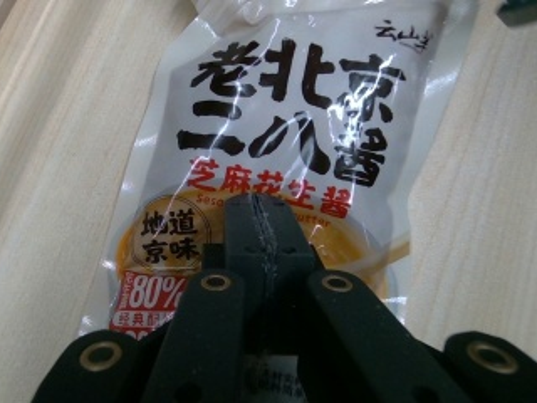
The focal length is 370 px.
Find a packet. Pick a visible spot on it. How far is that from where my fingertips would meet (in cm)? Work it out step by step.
Where the fingertips would meet: at (252, 226), depth ≈ 11.4 cm
Packet: at (304, 86), depth ≈ 10.0 cm
Ahead = object depth − fingertip depth = 10.0 − 11.4 = -1.4 cm
Right of the fingertips ≈ 1.3 cm
Down from the fingertips ≈ -3.9 cm
Straight-line distance = √(ahead² + right² + down²) = √((-1.4)² + 1.3² + (-3.9)²) = 4.3 cm
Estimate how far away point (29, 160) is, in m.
0.119
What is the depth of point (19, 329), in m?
0.108
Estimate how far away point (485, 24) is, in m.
0.133
